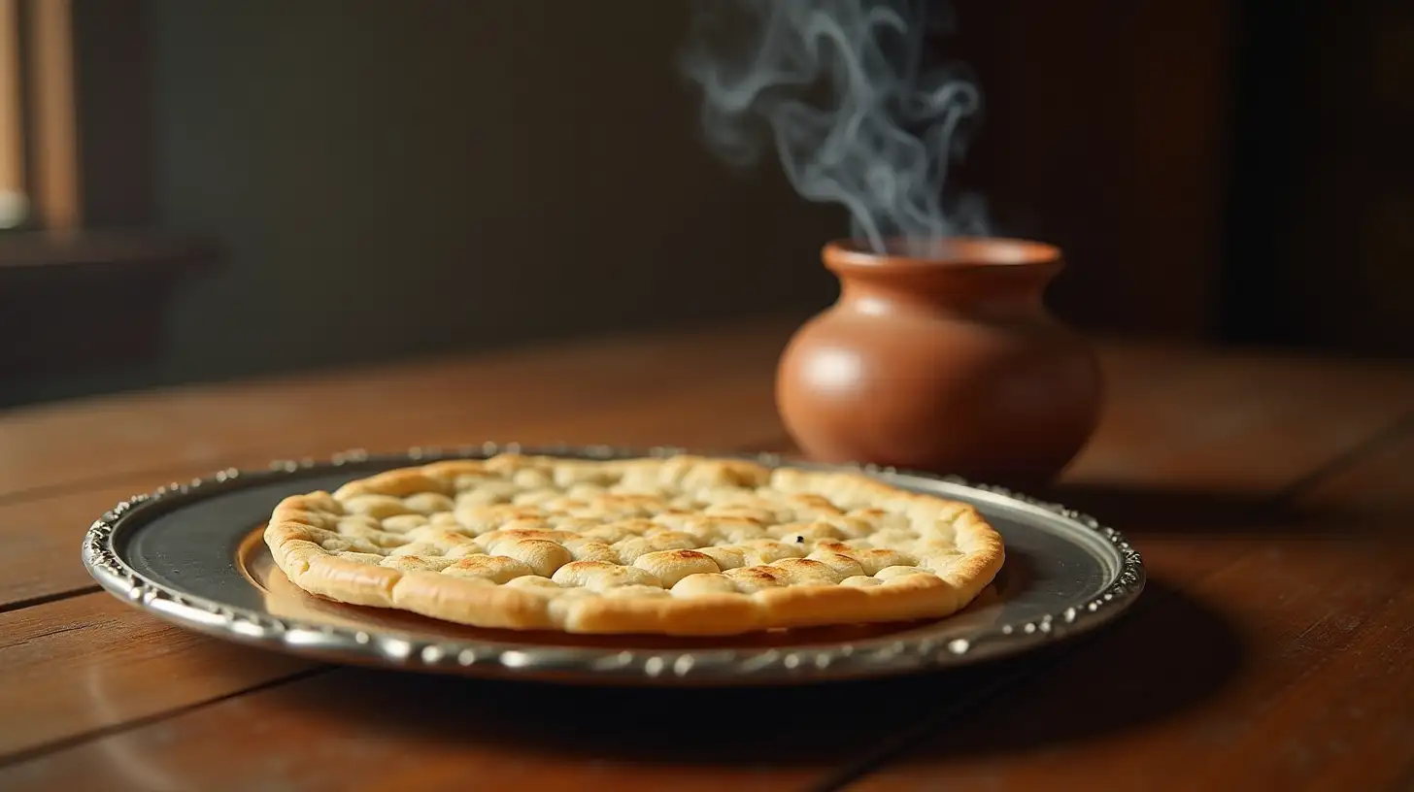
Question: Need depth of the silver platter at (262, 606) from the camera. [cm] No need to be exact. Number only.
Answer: 67

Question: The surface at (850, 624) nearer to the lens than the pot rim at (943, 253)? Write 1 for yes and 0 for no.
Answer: 1

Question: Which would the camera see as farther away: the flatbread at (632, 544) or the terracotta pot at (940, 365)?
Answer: terracotta pot

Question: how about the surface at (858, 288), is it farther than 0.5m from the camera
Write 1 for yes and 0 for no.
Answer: 1

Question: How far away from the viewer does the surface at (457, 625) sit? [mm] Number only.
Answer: 650

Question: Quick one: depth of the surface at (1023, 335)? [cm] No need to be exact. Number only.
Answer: 88

